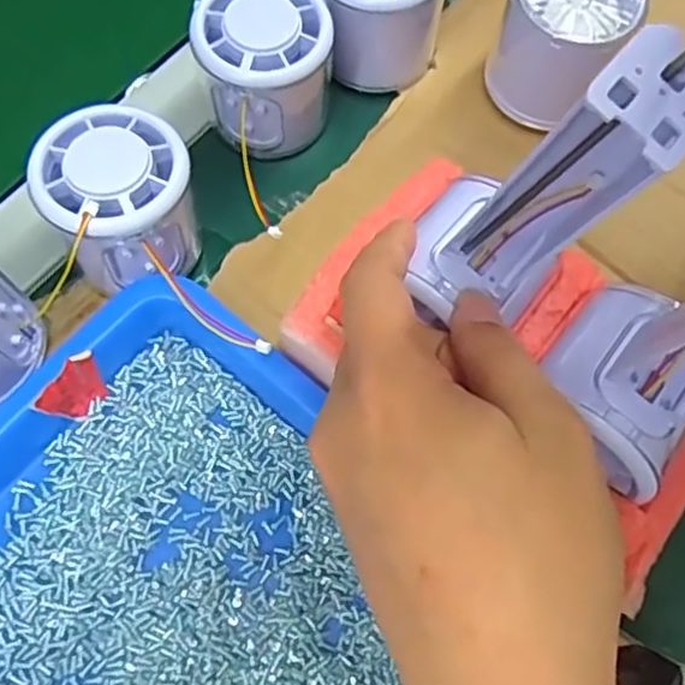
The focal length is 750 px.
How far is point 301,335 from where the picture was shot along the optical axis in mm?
264

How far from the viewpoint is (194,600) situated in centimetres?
27.3

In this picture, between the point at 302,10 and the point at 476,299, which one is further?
the point at 302,10

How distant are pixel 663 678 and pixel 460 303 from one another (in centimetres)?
12.5

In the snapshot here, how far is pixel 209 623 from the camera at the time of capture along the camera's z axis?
0.886 ft

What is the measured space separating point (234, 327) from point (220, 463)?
5.3 cm

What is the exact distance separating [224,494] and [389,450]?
0.118 m

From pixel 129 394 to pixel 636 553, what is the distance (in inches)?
7.64

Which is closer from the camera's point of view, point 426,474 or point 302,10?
point 426,474

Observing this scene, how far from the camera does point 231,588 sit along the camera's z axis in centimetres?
27.6

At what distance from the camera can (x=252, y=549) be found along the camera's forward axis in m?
0.281

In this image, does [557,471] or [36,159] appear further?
[36,159]

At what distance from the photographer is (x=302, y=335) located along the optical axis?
0.866 ft

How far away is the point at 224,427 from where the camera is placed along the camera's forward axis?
0.294 m

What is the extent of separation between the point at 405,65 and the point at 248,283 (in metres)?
0.131

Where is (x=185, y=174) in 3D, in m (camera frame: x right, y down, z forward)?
(-0.058, -0.062, 0.277)

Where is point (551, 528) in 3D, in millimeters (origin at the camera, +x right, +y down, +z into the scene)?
(48, 43, 173)

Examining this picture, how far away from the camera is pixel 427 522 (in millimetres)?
178

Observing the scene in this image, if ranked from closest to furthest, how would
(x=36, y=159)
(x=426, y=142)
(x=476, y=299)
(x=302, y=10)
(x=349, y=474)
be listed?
(x=349, y=474), (x=476, y=299), (x=36, y=159), (x=302, y=10), (x=426, y=142)

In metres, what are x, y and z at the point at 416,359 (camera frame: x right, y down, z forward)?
(0.019, 0.005, 0.195)

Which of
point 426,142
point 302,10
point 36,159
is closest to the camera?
point 36,159

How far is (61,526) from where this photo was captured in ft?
0.915

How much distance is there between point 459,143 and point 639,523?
186 millimetres
